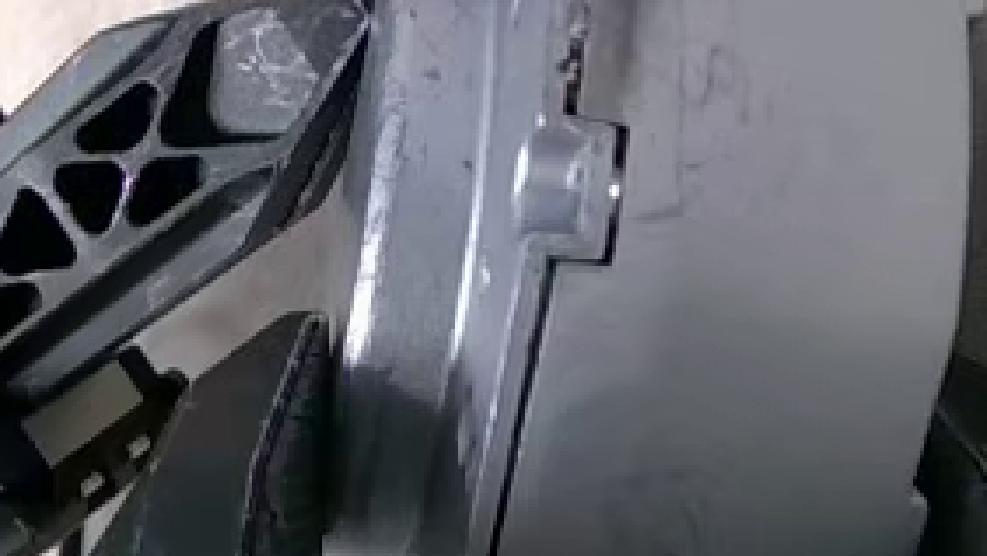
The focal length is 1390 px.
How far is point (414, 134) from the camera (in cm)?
8.4
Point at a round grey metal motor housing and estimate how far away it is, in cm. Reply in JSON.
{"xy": [736, 337], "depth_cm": 7.4}
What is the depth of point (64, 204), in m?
0.131
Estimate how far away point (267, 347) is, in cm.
9.2
